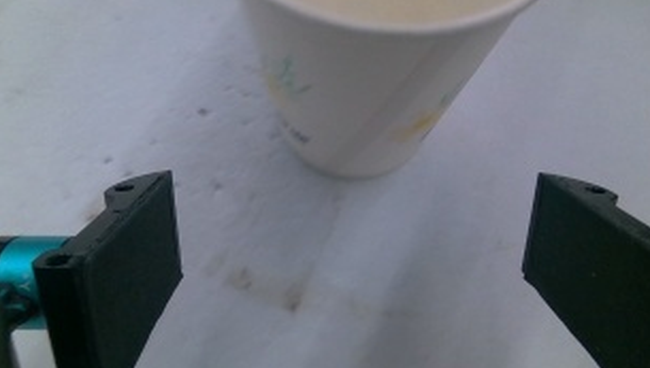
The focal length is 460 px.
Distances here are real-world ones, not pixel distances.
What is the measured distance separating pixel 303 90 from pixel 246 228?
2.22 inches

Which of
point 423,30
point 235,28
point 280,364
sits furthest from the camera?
point 235,28

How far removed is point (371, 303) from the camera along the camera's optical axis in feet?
0.443

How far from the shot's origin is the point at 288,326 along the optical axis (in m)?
0.131

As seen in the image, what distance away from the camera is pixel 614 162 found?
0.517ft

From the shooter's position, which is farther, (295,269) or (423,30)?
(295,269)

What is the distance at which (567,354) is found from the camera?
0.429 feet

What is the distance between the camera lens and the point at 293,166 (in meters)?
0.153

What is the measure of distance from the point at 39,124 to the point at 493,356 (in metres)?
0.164

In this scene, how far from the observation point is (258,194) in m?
0.148

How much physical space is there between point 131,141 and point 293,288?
0.075 metres

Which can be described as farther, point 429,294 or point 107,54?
point 107,54

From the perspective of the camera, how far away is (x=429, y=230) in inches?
5.71

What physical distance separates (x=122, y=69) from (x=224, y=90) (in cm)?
4.0

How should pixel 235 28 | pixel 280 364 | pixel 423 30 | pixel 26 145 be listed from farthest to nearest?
1. pixel 235 28
2. pixel 26 145
3. pixel 280 364
4. pixel 423 30

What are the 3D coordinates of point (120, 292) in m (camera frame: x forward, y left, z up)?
(0.072, 0.032, -0.017)

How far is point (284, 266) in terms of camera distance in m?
0.138

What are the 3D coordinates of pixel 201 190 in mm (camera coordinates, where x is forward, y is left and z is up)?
(148, 40, -2)

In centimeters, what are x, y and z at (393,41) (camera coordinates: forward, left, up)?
(7.8, -1.1, 2.4)

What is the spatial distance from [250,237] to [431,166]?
0.064 metres

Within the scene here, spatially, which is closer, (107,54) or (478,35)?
(478,35)

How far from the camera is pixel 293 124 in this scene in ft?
0.421
